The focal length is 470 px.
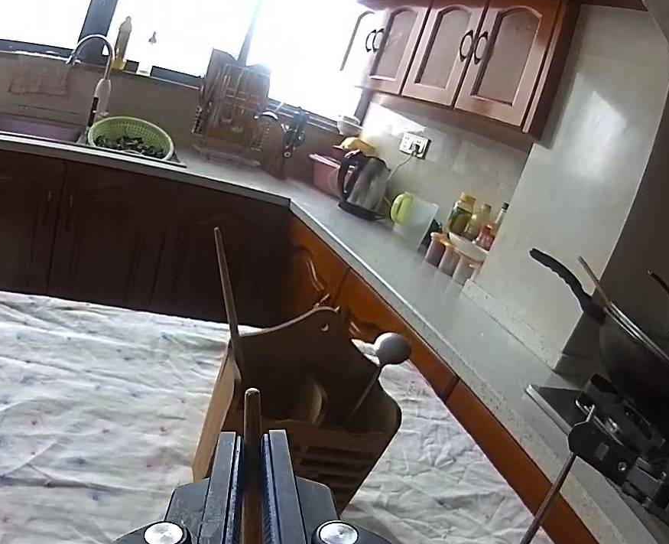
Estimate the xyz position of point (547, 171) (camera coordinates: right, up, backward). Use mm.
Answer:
(537, 256, -1081)

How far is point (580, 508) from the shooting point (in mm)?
528

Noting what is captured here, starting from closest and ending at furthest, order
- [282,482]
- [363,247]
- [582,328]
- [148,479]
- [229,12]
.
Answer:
[282,482]
[148,479]
[582,328]
[363,247]
[229,12]

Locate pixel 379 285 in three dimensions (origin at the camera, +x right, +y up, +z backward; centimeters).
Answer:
(10.0, -2.9, -104.1)

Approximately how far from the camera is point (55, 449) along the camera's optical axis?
0.341 meters

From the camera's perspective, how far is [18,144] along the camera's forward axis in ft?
3.593

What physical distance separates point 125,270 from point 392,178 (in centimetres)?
117.0

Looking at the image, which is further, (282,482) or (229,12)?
(229,12)

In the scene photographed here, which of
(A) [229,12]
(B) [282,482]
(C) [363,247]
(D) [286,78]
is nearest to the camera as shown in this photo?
(B) [282,482]

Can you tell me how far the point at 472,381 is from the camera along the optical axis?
771 mm

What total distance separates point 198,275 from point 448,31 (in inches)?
46.19

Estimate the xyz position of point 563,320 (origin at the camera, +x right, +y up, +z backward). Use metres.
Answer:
(0.522, -0.093, -0.973)

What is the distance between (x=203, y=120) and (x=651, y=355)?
159.8 centimetres

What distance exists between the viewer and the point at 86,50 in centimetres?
153.7

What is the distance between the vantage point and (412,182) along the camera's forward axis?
1.895 metres

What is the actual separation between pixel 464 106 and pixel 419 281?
0.555 m

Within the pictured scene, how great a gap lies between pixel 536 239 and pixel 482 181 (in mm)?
538

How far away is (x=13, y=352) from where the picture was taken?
1.397ft

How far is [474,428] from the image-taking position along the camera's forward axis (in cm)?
74.6

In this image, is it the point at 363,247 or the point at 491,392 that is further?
the point at 363,247

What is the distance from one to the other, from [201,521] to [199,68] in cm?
214.5

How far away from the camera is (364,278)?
1.113 metres

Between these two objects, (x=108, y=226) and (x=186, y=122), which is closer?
(x=108, y=226)
